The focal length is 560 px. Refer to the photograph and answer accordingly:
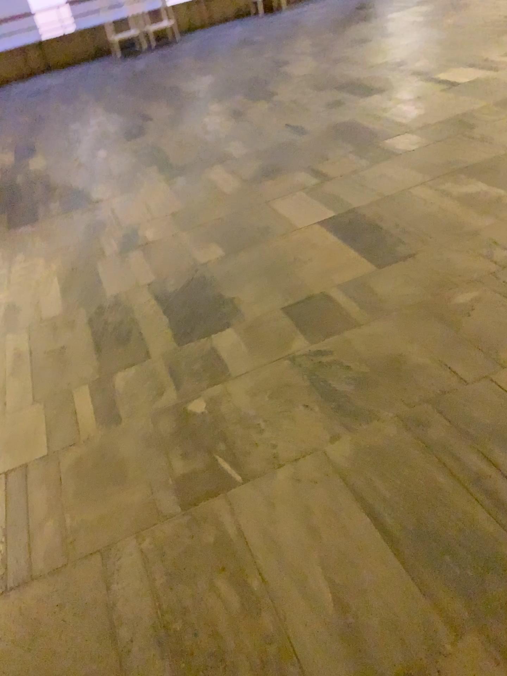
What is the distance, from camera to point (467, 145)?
10.7 feet

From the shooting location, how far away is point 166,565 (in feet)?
4.64

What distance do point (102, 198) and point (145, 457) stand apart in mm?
2533

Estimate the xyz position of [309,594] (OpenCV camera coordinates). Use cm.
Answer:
(13, 60, 127)

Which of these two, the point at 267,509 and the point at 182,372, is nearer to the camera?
the point at 267,509

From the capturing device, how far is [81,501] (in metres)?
1.65

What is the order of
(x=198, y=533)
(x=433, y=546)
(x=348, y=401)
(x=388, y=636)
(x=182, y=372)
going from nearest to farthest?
(x=388, y=636) < (x=433, y=546) < (x=198, y=533) < (x=348, y=401) < (x=182, y=372)

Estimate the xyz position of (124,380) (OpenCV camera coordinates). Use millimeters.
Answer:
(-476, 184, 2080)

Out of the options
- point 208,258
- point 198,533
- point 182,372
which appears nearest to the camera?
point 198,533

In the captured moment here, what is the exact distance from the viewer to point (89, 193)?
396 cm

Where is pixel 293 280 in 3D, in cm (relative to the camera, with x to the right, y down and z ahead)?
(18, -22, 243)

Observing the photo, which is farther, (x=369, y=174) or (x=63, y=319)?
(x=369, y=174)

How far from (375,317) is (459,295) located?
1.05ft

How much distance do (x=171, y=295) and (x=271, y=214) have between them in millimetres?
829

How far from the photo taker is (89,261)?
9.90 feet

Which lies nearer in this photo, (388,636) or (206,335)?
(388,636)

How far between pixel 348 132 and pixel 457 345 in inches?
100

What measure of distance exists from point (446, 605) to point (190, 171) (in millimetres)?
3297

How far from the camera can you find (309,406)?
1.77 metres

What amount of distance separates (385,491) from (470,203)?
5.62ft

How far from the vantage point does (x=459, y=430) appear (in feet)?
5.12

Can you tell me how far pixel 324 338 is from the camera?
204 centimetres

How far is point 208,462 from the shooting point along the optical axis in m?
1.66
